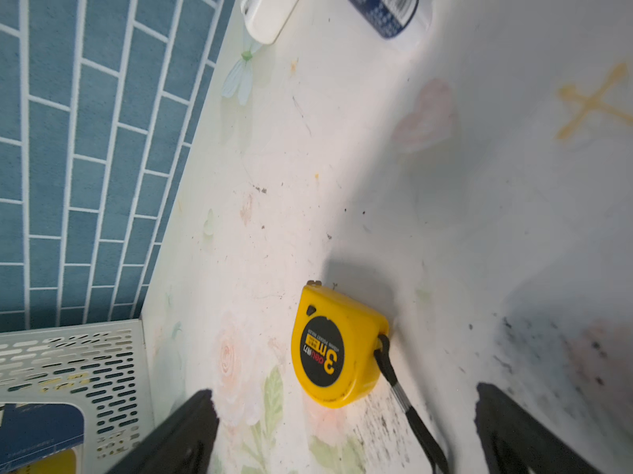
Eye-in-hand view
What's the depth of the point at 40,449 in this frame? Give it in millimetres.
444 millimetres

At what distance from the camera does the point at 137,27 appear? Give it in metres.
0.355 metres

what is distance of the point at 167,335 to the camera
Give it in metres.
0.467 metres

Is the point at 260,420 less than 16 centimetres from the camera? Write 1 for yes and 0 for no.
0

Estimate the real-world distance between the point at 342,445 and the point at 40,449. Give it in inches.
21.9 inches

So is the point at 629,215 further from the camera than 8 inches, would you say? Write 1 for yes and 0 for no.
0

